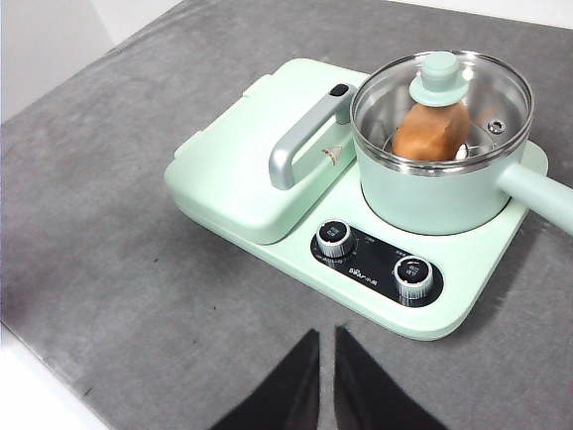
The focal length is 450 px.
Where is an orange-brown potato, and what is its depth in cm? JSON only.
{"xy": [430, 133], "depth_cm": 39.1}
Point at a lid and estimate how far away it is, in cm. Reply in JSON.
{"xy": [430, 78], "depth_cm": 36.2}
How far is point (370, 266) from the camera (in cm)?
41.3
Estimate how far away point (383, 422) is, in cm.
7.6
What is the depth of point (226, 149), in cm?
49.5
